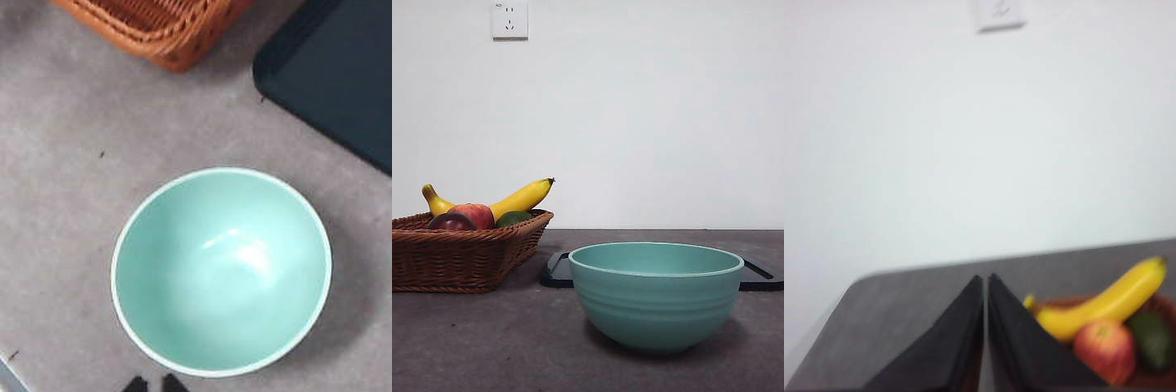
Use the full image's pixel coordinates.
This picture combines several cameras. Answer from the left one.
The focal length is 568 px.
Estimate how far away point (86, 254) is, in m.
0.398
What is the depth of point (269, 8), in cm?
43.1
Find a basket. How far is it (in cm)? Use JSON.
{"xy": [154, 13], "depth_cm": 45.3}
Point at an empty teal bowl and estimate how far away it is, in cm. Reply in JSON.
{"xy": [223, 269], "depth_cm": 36.3}
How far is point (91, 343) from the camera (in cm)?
37.2
